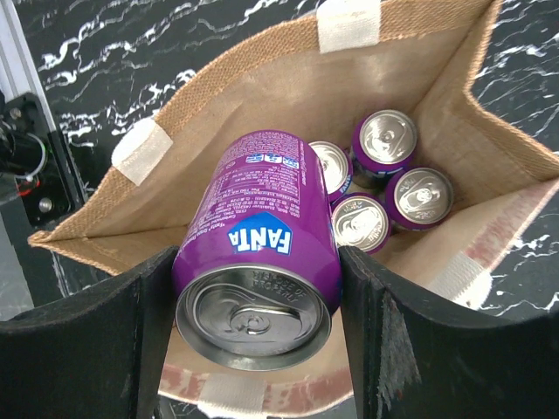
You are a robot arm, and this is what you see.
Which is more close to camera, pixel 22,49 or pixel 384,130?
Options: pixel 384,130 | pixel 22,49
pixel 384,130
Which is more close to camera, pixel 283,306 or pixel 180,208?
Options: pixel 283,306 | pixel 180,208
pixel 283,306
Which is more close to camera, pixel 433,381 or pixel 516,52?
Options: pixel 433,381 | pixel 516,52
pixel 433,381
